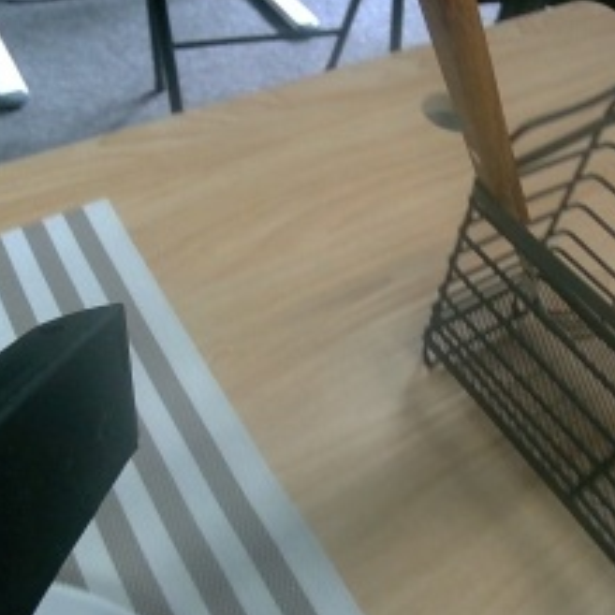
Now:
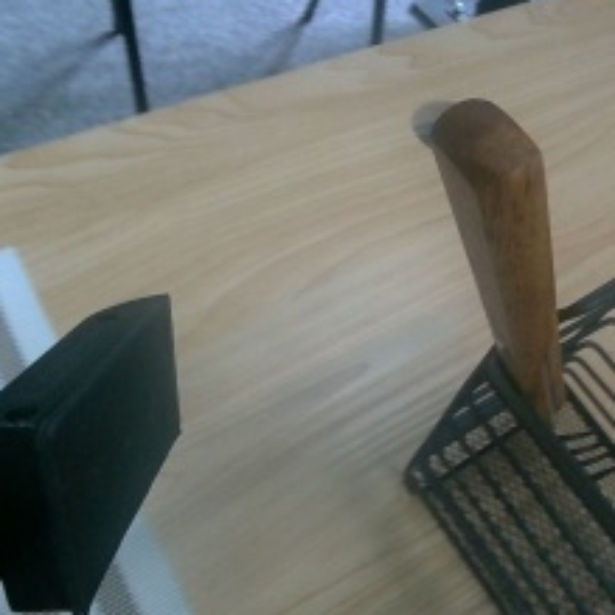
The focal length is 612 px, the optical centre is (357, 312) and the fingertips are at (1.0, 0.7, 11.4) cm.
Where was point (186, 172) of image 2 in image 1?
[239, 146]
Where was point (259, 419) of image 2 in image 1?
[304, 316]
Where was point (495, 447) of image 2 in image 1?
[502, 327]
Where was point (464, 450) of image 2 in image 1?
[474, 330]
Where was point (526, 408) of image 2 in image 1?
[501, 213]
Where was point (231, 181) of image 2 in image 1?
[276, 151]
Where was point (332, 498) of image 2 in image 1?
[367, 369]
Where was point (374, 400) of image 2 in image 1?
[399, 302]
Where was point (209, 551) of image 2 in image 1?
[268, 405]
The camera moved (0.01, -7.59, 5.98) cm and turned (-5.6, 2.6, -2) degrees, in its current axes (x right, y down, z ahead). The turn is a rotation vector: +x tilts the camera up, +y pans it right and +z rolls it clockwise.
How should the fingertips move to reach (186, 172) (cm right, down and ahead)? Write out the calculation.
Same point in image 1: (239, 146)
Lens distortion: small
Without the rotation = (239, 146) rotated by (5.6, -2.6, 2) degrees = (213, 73)
Parallax in y = 73 - 172 = -99 px
Pixels from centre = 73 - 312 = -239 px
Depth = (focal length · move down - pixels from centre · move ahead) / parallax = (612 · (-7.59) - (-239) · 5.98) / (-99) = (-4645.08 - (-1429.22)) / (-99) = -3215.86 / (-99) = 32.5 cm
Right of the camera = (x - centre x) · depth / focal length = (186 - 357) · 32.5 / 612 = -9.1 cm
Down from the camera = (y - centre y) · depth / focal length = (172 - 312) · 32.5 / 612 = -7.4 cm
From the fingertips = (right, down, depth) - fingertips = (-9.1, -7.4, 32.5) - (1.0, 0.7, 11.4) = (-10.1, -8.1, 21.1) cm
Between the fingers? no
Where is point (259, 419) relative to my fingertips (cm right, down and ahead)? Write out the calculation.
Same point in image 1: (304, 316)
Lens distortion: small
Without the rotation = (304, 316) rotated by (5.6, -2.6, 2) degrees = (277, 254)
Parallax in y = 254 - 419 = -165 px
Pixels from centre = 254 - 312 = -58 px
Depth = (focal length · move down - pixels from centre · move ahead) / parallax = (612 · (-7.59) - (-58) · 5.98) / (-165) = (-4645.08 - (-346.84)) / (-165) = -4298.24 / (-165) = 26.0 cm
Right of the camera = (x - centre x) · depth / focal length = (259 - 357) · 26.0 / 612 = -4.2 cm
Down from the camera = (y - centre y) · depth / focal length = (419 - 312) · 26.0 / 612 = 4.5 cm
From the fingertips = (right, down, depth) - fingertips = (-4.2, 4.5, 26.0) - (1.0, 0.7, 11.4) = (-5.2, 3.8, 14.6) cm
Between the fingers? no
